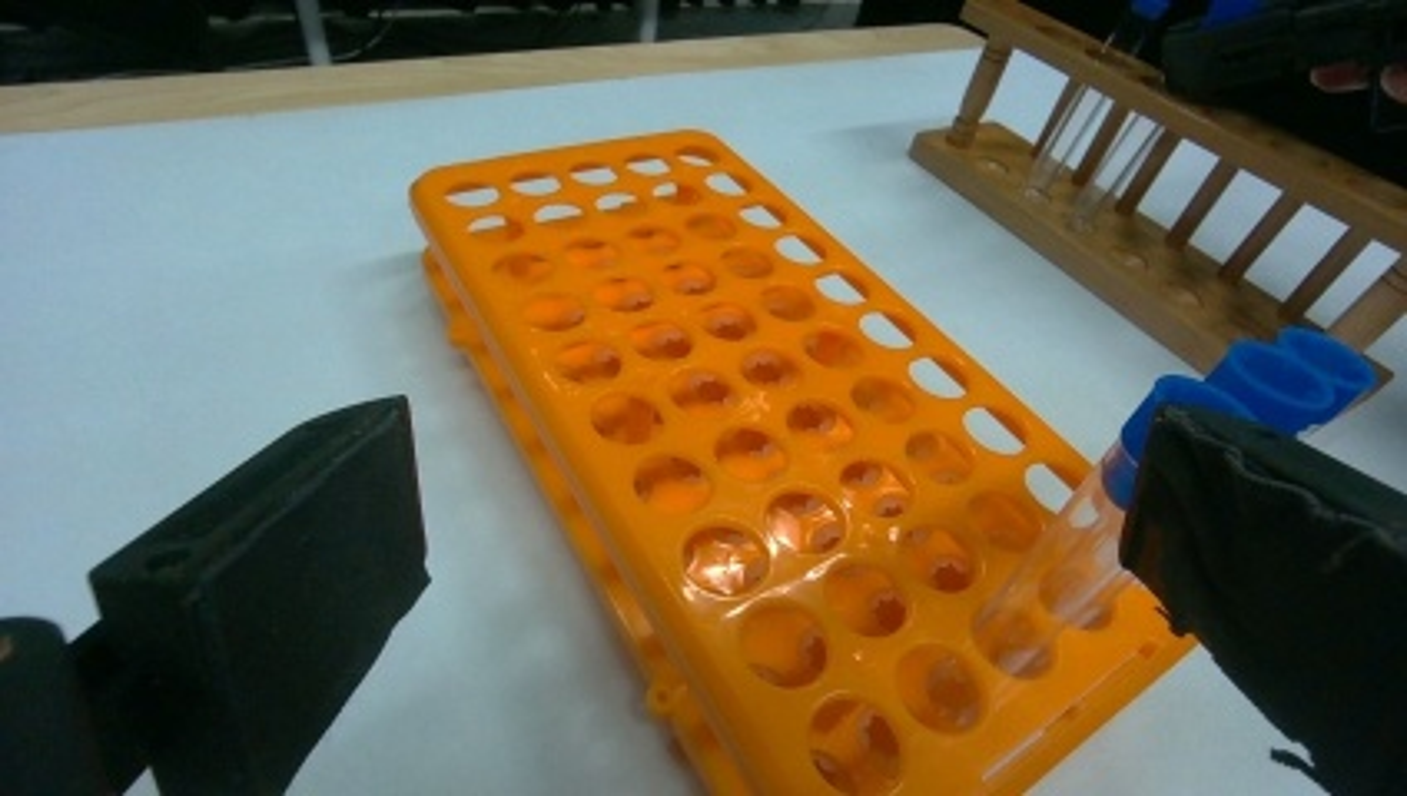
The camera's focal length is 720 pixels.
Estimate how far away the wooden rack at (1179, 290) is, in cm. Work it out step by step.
Physical size ≈ 21.2 cm
Opposite edges: (961, 114), (1391, 323)
Apparent size = √((1391 − 961)² + (323 − 114)²) = 478 px
Depth = focal length × physical size / apparent size = 720 × 21.2 / 478 = 31.9 cm
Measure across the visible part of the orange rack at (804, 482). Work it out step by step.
Physical size ≈ 12.6 cm
Opposite edges: (582, 563), (956, 349)
Apparent size = √((956 − 582)² + (563 − 349)²) = 431 px
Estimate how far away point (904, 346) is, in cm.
23.2
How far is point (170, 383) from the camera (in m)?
0.228
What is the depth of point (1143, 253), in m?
0.350
